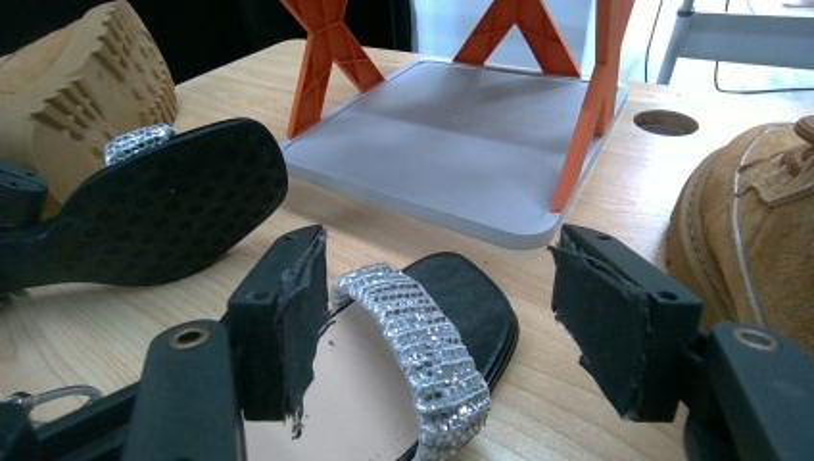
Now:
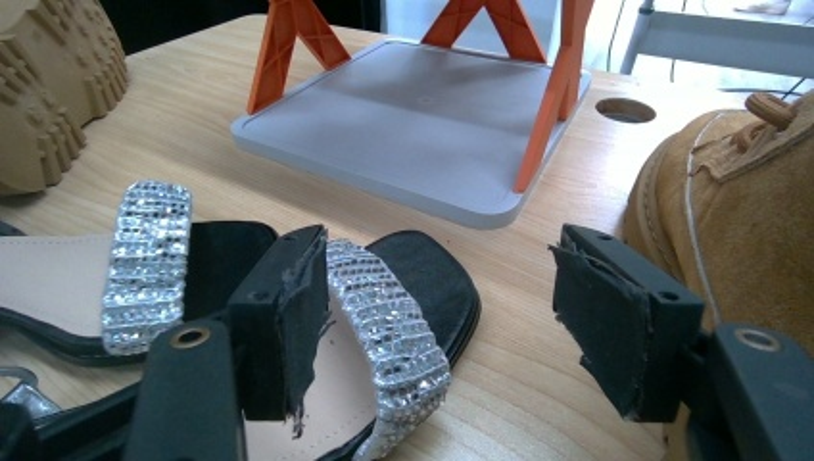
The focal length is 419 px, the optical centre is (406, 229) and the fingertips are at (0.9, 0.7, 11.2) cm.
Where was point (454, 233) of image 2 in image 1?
[491, 254]
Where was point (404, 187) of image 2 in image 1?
[439, 208]
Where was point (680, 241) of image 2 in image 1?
[728, 265]
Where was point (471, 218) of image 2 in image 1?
[508, 238]
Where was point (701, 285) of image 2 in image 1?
[753, 313]
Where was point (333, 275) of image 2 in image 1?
[373, 300]
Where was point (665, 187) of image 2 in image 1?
[710, 207]
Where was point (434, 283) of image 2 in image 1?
[471, 306]
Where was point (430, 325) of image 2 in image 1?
[469, 350]
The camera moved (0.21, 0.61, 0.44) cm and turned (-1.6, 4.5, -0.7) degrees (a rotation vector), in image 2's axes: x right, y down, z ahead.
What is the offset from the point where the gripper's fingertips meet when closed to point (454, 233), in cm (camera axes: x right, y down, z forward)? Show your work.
Same point in image 1: (491, 254)
Lens distortion: small
With the camera's turn undone = (491, 254) rotated by (1.6, -4.5, 0.7) degrees = (457, 243)
Parallax in y = 243 - 233 = 10 px
Pixels from centre = 243 - 229 = 14 px
Depth = (focal length * move down - pixels from centre * move ahead) / parallax = (419 * 0.61 - 14 * 0.44) / 10 = (255.59 - 6.16) / 10 = 249.43 / 10 = 24.9 cm
Right of the camera = (x - centre x) * depth / focal length = (454 - 406) * 24.9 / 419 = 2.9 cm
Down from the camera = (y - centre y) * depth / focal length = (233 - 229) * 24.9 / 419 = 0.2 cm
Offset = (right, down, depth) - fingertips = (2.9, 0.2, 24.9) - (0.9, 0.7, 11.2) = (2.0, -0.5, 13.7) cm
Would closing now pinch that exact spot? no
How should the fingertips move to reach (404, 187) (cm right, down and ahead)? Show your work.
Same point in image 1: (439, 208)
Lens distortion: small
With the camera's turn undone = (439, 208) rotated by (1.6, -4.5, 0.7) degrees = (406, 197)
Parallax in y = 197 - 187 = 10 px
Pixels from centre = 197 - 229 = -32 px
Depth = (focal length * move down - pixels from centre * move ahead) / parallax = (419 * 0.61 - (-32) * 0.44) / 10 = (255.59 - (-14.08)) / 10 = 269.67 / 10 = 27.0 cm
Right of the camera = (x - centre x) * depth / focal length = (404 - 406) * 27.0 / 419 = -0.1 cm
Down from the camera = (y - centre y) * depth / focal length = (187 - 229) * 27.0 / 419 = -2.7 cm
Offset = (right, down, depth) - fingertips = (-0.1, -2.7, 27.0) - (0.9, 0.7, 11.2) = (-1.0, -3.4, 15.8) cm
Would closing now pinch that exact spot? no
